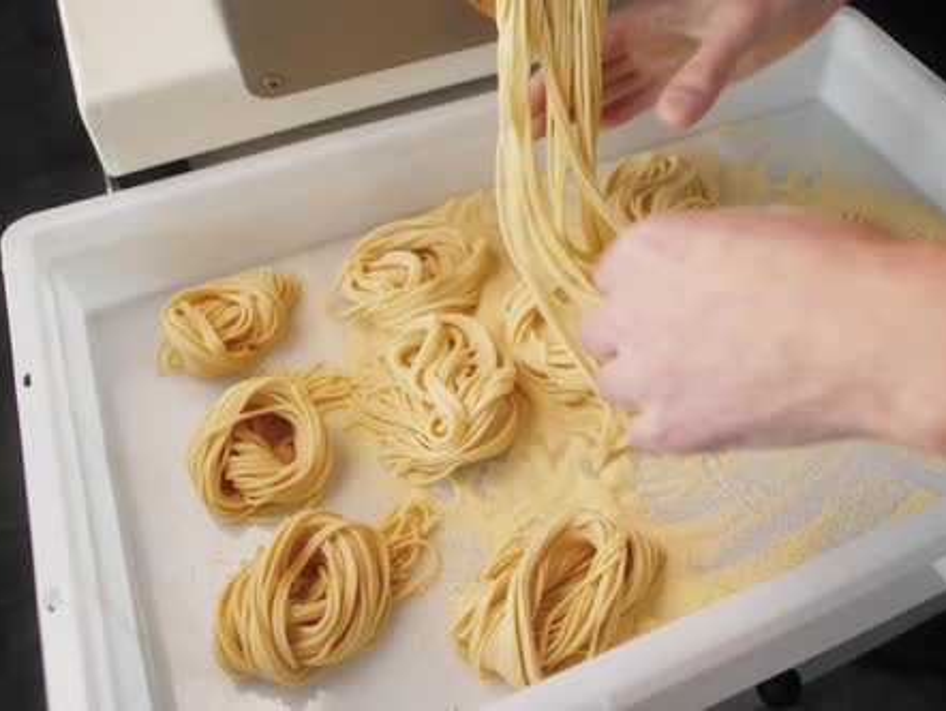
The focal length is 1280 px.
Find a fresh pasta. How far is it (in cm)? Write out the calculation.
Location: (322, 592)
Edge pixels: (215, 656), (435, 521)
Size in the image = sqrt((435 - 215)^2 + (656 - 521)^2) = 258 px
Real size: about 11.5 cm
Distance from the camera = focal length * real size / size in the image = 1280 * 11.5 / 258 = 57.1 cm
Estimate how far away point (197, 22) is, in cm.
64.2
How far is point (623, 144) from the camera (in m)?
0.776
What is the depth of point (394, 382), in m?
0.653
